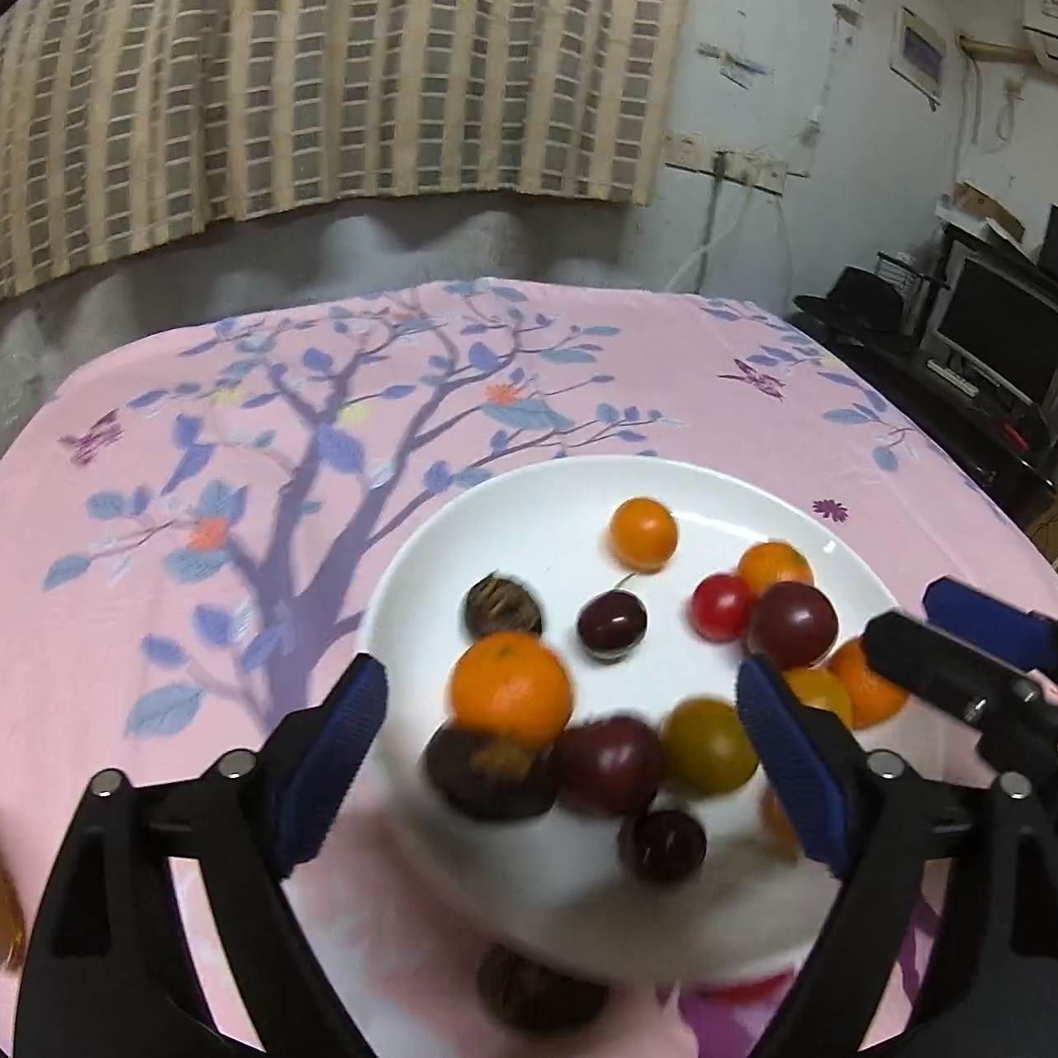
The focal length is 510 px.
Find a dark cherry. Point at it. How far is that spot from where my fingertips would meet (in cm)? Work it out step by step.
Where the fingertips would meet: at (559, 661), depth ≈ 13.1 cm
Dark cherry: at (611, 625), depth ≈ 20.1 cm
Ahead = object depth - fingertip depth = 20.1 - 13.1 = 7.0 cm
Right of the fingertips ≈ 2.1 cm
Down from the fingertips ≈ 0.4 cm
Distance = √(ahead² + right² + down²) = √(7.0² + 2.1² + 0.4²) = 7.3 cm
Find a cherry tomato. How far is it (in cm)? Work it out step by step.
Location: (723, 606)
Edges: (709, 642), (731, 573)
Apparent size = √((731 - 709)² + (642 - 573)²) = 72 px
Actual size ≈ 3.3 cm
Depth = focal length × actual size / apparent size = 510 × 3.3 / 72 = 23.4 cm
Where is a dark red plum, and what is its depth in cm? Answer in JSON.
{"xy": [793, 623], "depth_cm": 19.2}
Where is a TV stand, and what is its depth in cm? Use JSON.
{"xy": [908, 367], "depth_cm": 87.1}
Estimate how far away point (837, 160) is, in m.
0.899
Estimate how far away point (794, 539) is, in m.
0.267
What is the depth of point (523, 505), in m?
0.257
